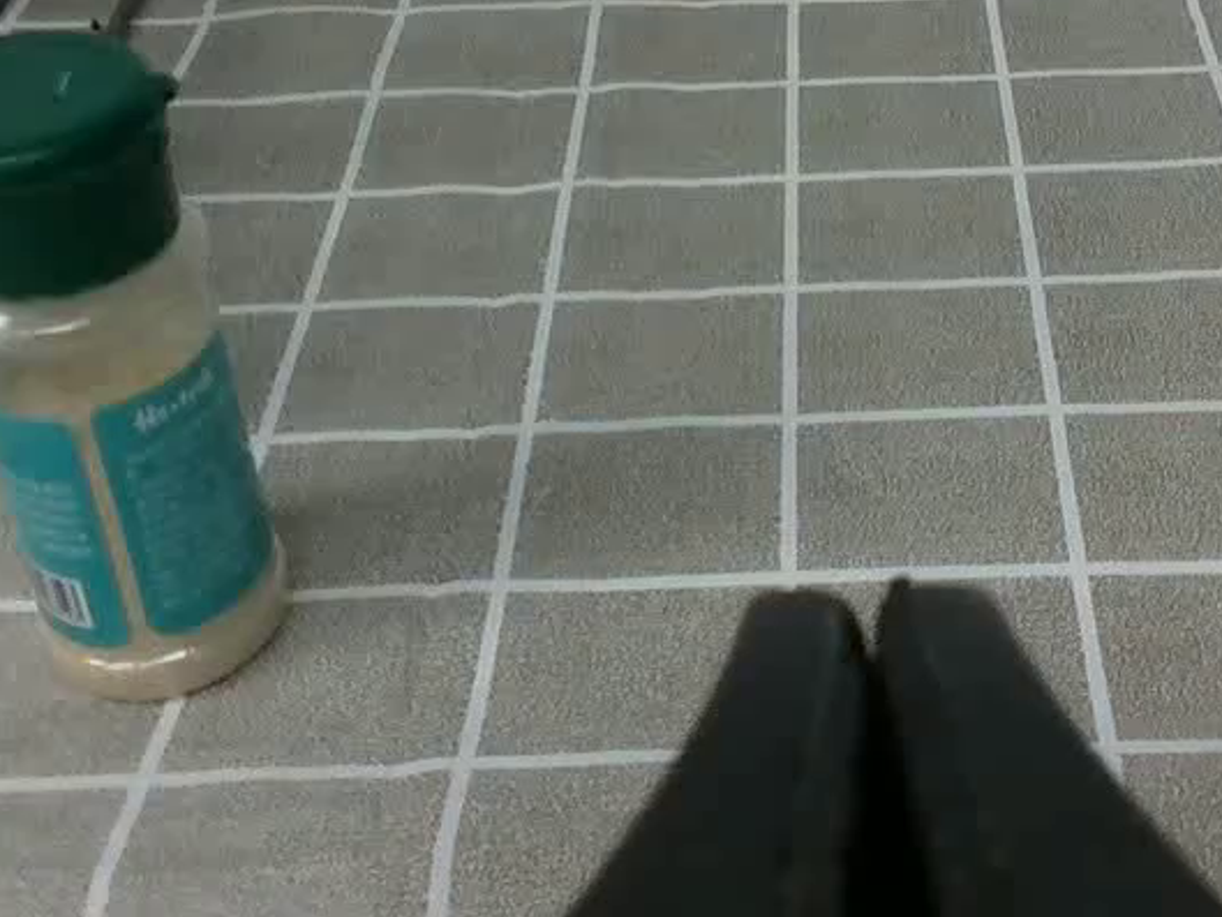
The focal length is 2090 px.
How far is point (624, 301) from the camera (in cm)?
41.9
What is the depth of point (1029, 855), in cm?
8.4
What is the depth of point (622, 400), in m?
0.393
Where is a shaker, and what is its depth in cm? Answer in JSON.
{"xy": [95, 373], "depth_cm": 29.9}
